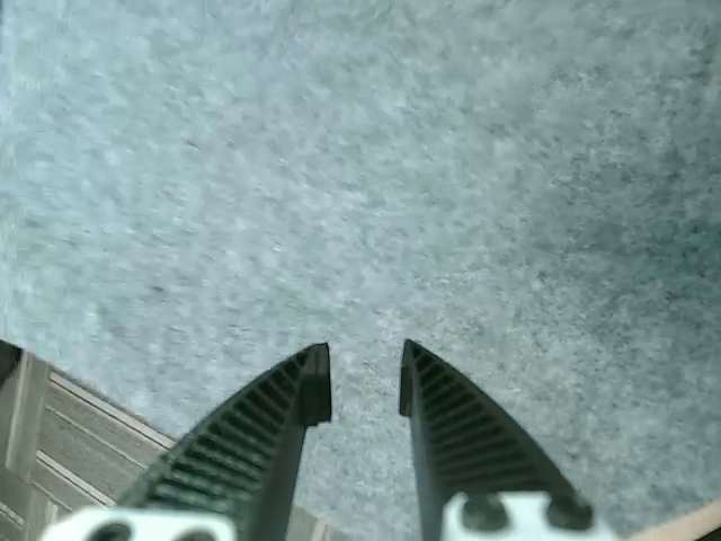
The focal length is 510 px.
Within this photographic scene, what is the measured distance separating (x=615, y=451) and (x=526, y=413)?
0.114 ft

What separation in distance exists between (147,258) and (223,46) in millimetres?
121

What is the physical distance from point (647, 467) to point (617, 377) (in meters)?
0.035

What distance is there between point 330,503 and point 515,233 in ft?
0.518

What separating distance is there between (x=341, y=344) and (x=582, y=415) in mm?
107

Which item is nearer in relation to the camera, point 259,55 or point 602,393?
point 602,393

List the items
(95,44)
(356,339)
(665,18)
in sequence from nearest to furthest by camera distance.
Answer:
(665,18) → (356,339) → (95,44)

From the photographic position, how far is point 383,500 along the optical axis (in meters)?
0.241

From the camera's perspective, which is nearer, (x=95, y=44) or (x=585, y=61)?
(x=585, y=61)

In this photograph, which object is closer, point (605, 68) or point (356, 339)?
point (605, 68)

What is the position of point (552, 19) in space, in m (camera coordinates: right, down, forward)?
(0.074, -0.096, 0.195)

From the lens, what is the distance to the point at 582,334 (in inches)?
7.88

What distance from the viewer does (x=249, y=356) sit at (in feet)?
0.866

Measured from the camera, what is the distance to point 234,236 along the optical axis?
0.858 ft

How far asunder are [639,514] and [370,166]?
0.582ft

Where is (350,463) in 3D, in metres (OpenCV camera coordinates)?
(-0.004, 0.093, 0.246)

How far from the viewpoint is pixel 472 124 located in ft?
0.688

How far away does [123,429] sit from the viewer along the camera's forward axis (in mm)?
1303

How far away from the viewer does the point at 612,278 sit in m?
0.195

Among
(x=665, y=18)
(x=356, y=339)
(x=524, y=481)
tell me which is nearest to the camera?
(x=524, y=481)

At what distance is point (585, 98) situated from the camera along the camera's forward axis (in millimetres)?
193

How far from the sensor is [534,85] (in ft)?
0.654

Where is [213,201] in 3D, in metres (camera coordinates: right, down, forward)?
(-0.075, -0.037, 0.265)
